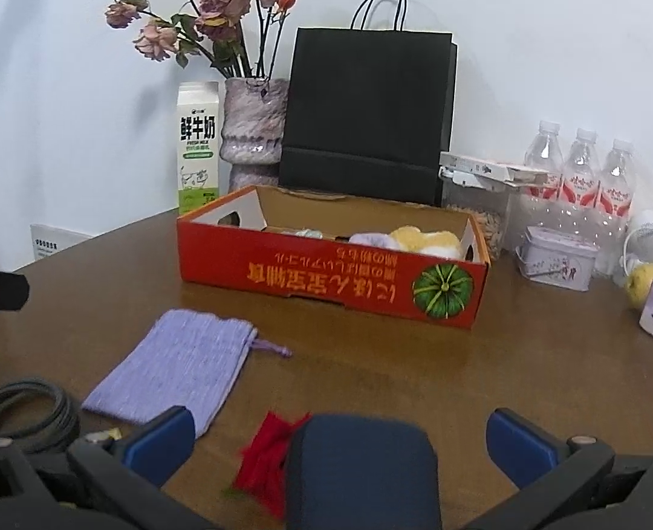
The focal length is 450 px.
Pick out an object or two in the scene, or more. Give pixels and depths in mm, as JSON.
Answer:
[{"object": "box", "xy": [329, 280], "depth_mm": 445}, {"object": "navy case", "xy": [363, 480], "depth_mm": 178}]

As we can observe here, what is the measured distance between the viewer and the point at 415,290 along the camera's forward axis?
0.427m

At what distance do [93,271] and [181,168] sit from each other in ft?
0.909

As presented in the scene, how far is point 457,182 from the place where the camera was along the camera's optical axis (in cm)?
60.8

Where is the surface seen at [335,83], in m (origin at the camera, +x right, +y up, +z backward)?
(0.012, 0.275, -0.643)

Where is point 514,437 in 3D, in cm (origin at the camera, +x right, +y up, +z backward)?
(5.0, -4.5, -10.6)

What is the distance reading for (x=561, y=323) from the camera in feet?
1.500

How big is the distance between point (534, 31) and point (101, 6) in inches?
38.63

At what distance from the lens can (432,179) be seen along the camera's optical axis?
0.621m

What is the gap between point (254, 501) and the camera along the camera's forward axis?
8.62 inches

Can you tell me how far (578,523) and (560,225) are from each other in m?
0.662

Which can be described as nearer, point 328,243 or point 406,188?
point 328,243

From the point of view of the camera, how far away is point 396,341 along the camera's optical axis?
39.7 cm

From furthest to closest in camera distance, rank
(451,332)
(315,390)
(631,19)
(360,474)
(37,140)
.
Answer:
(37,140) → (631,19) → (451,332) → (315,390) → (360,474)

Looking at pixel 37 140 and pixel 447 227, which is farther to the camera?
pixel 37 140

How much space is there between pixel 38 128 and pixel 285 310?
1.148 m

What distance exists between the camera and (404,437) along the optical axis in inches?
7.93

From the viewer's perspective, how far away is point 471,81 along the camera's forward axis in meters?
0.663
